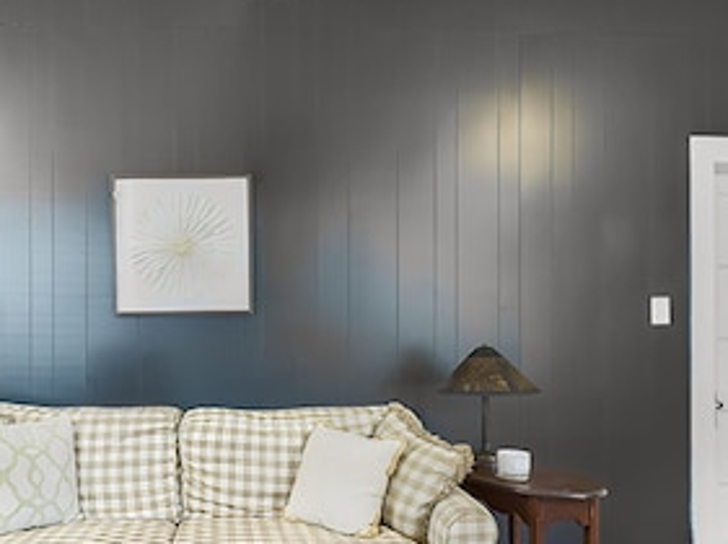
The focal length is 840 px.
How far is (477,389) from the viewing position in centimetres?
326

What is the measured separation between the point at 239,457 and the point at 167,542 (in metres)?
0.52

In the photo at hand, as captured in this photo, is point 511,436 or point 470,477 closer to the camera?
point 470,477

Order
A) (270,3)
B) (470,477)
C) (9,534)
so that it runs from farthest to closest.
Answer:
(270,3), (470,477), (9,534)

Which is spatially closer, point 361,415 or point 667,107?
point 361,415

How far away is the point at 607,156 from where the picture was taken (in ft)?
13.6

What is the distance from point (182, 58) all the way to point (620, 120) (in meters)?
2.01

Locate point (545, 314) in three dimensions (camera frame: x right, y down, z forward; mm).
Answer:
(799, 212, 4025)

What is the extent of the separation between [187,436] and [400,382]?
1114 millimetres

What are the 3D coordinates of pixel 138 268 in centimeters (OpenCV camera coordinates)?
(-100, -2, 362)

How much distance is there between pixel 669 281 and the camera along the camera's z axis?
415 cm

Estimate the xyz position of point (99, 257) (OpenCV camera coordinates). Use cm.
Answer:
(-118, -6, 361)

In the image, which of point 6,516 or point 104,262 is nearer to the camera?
point 6,516

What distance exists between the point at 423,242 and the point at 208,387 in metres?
1.17

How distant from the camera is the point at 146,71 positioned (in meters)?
3.74

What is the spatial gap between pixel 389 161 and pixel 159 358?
136cm

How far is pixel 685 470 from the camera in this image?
4080 mm

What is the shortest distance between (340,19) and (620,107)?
1.34 metres

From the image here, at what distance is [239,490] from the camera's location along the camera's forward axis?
302 cm

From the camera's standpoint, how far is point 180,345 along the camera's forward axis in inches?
144

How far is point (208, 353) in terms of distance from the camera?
369 cm

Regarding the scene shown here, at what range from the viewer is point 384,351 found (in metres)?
3.83

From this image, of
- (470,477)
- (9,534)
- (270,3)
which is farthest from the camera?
(270,3)
